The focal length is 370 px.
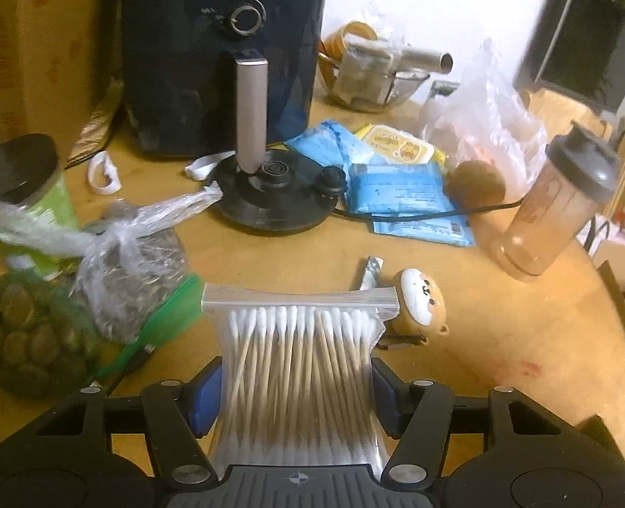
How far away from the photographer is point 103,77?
0.47 m

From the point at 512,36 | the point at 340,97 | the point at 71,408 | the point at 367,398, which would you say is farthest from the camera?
the point at 512,36

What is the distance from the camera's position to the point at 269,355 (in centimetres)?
13.5

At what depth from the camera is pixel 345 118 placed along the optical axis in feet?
2.04

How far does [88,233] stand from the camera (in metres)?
0.28

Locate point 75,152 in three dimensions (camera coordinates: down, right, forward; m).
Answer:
(-0.155, -0.342, 0.438)

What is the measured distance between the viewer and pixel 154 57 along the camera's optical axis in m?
0.34

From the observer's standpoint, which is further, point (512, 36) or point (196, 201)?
point (512, 36)

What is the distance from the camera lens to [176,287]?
324 millimetres

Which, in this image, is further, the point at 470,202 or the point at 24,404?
the point at 470,202

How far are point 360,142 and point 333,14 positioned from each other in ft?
1.42

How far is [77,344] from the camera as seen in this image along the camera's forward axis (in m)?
0.24

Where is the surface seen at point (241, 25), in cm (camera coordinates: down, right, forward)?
(-24.7, -7.3, 33.5)

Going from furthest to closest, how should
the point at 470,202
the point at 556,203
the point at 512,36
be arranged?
the point at 512,36, the point at 470,202, the point at 556,203

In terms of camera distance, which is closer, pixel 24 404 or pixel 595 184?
pixel 24 404

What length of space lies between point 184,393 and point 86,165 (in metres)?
0.46

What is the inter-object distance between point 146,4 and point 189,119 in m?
0.16

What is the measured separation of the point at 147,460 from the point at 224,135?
0.38 metres

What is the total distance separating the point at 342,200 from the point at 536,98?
0.50 metres

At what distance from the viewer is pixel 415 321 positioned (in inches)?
11.94

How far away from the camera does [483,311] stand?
37.3 cm

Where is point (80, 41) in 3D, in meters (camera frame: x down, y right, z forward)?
(-0.271, -0.281, 0.329)

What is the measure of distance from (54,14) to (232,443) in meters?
0.41
